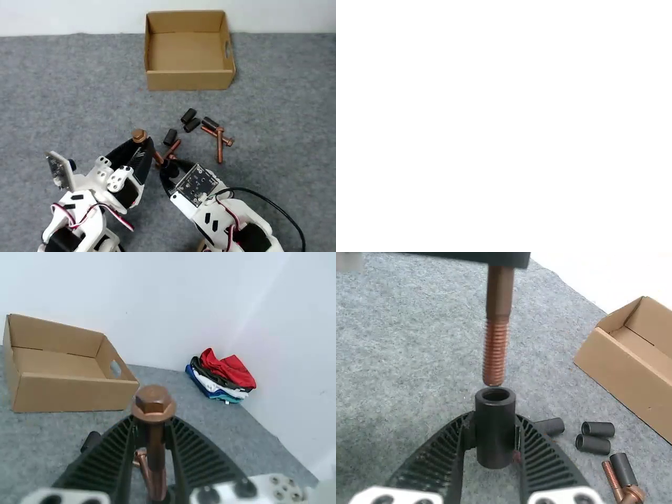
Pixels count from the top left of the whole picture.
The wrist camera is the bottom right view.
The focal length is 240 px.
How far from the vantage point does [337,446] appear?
0.219 meters

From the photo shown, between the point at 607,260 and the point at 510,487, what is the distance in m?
0.439

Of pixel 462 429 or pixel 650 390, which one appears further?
pixel 650 390

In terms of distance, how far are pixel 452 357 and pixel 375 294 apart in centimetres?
15.7

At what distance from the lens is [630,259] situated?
1.398 ft

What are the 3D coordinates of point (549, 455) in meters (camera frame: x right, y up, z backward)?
(0.018, -0.031, -0.096)

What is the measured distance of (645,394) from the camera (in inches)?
11.66

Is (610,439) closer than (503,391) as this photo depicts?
No

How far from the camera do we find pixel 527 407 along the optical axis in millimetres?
293

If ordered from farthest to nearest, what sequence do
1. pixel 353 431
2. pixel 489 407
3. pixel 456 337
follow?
1. pixel 456 337
2. pixel 353 431
3. pixel 489 407

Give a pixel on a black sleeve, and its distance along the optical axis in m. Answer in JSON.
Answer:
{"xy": [495, 425], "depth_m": 0.118}

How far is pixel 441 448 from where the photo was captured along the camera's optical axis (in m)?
0.098

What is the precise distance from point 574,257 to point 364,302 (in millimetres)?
401

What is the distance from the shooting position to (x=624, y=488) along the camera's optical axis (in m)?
0.240

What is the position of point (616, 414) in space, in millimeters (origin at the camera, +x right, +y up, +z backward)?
(149, -49, -319)

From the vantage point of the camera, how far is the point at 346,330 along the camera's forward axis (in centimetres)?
30.1

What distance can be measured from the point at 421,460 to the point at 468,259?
0.250ft

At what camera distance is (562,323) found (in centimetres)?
42.3
